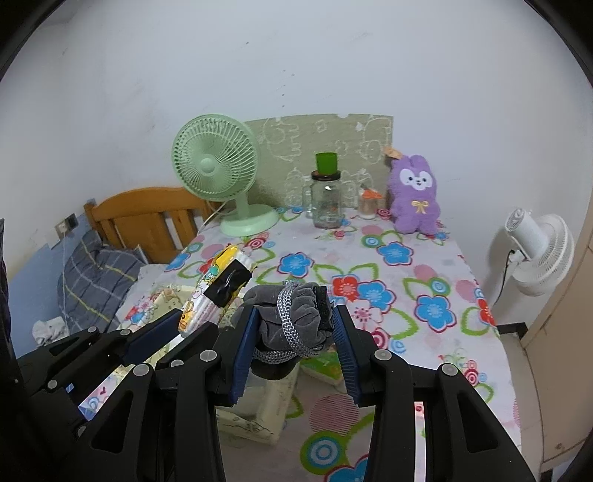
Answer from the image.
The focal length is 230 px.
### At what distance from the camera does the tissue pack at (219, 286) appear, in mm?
144 mm, roughly.

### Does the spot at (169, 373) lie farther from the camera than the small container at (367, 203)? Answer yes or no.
no

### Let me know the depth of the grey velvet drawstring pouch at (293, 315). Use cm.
The camera is 10.9 cm from the grey velvet drawstring pouch at (293, 315).

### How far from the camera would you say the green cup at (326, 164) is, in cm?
Roughly 49.5 cm.

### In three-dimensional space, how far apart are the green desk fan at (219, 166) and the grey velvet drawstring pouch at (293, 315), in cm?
I'd say 43.0 cm.

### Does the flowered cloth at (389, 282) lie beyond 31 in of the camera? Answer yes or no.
no

